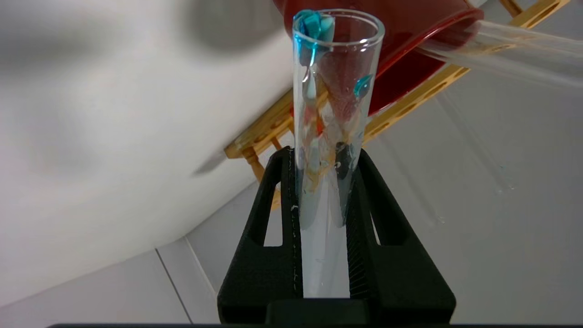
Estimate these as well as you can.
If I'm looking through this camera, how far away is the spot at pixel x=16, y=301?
0.441 m or so.
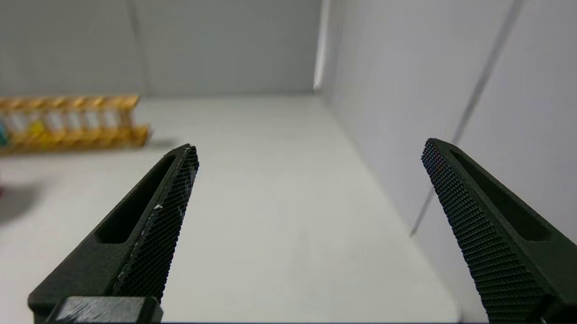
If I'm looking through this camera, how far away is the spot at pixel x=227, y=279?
0.341 m or so.
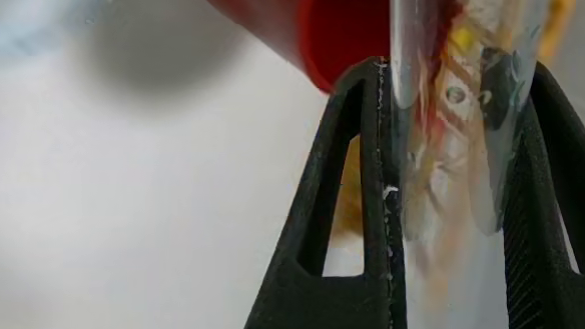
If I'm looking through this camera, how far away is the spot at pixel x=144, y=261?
0.343 m or so.
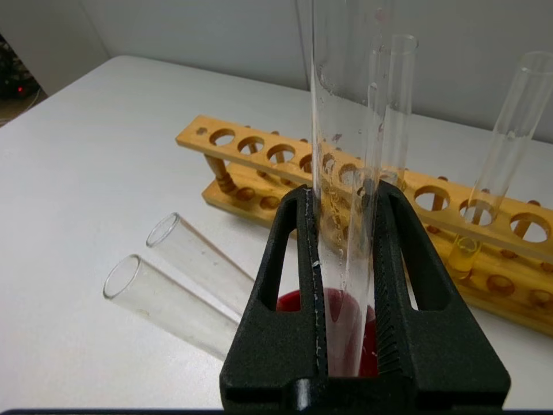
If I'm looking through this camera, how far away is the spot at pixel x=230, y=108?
0.517 m or so.
